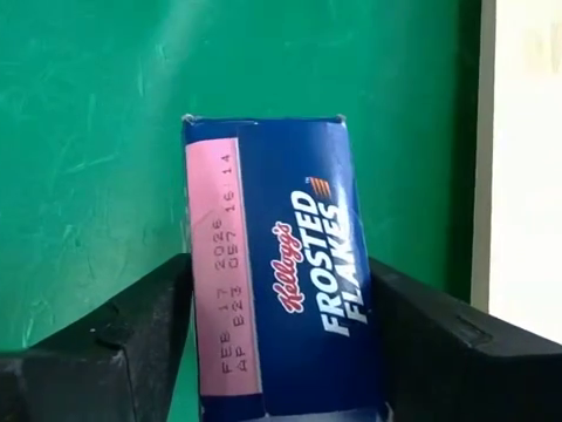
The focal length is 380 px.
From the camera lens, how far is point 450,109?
0.865 feet

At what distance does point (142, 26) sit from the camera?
0.729ft

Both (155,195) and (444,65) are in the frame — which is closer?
(155,195)

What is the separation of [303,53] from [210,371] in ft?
0.712

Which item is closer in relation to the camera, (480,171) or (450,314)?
(450,314)

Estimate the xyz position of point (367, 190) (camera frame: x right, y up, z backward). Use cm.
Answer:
(5.0, 1.2, -23.3)

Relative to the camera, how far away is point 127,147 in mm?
202

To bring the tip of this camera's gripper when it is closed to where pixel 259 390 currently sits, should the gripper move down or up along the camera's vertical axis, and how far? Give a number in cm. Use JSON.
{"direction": "down", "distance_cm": 1.8}

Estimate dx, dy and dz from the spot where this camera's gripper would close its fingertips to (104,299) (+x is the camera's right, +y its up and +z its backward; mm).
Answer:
(-86, -26, -71)

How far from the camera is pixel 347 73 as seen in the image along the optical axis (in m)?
0.250

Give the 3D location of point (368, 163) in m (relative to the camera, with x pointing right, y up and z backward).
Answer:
(0.052, 0.029, -0.238)

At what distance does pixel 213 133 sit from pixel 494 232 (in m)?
0.162

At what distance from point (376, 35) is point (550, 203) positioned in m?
0.147

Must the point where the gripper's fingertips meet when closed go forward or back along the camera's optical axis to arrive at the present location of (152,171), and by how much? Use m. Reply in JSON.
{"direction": "forward", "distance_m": 0.093}

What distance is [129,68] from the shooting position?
0.214m

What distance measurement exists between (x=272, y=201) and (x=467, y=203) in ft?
0.656

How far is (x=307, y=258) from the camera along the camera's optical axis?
8.4cm

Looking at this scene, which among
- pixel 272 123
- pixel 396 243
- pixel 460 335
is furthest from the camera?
pixel 396 243

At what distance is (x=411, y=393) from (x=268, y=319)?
1.24 inches

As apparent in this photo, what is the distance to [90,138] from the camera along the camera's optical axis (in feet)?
0.650

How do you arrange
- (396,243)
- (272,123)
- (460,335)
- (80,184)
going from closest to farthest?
(460,335)
(272,123)
(80,184)
(396,243)

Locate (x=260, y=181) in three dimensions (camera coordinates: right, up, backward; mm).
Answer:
(-5, 7, -87)

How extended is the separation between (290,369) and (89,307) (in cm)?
13.9

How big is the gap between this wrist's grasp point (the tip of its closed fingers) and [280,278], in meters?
0.028

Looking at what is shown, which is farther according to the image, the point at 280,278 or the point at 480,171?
the point at 480,171

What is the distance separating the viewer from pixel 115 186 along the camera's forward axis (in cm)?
19.5

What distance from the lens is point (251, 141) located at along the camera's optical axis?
0.291ft
